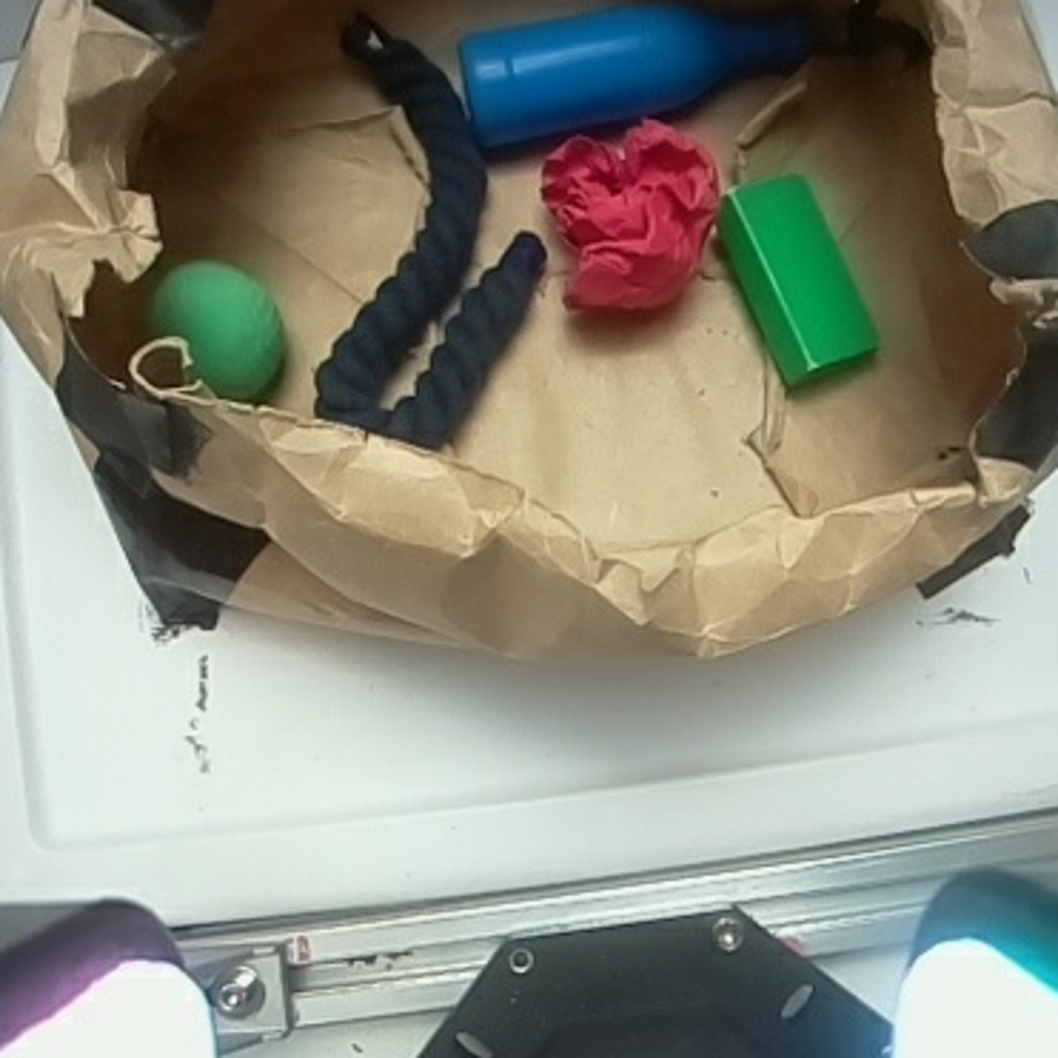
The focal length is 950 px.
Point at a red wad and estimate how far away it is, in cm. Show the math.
Location: (628, 215)
Edge pixels: (557, 238), (718, 202)
Apparent size = √((718 - 557)² + (238 - 202)²) = 165 px
Physical size ≈ 4.7 cm
Distance = focal length × physical size / apparent size = 950 × 4.7 / 165 = 27.1 cm
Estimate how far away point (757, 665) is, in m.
0.292
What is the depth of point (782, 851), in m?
0.290
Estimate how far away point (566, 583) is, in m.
0.184
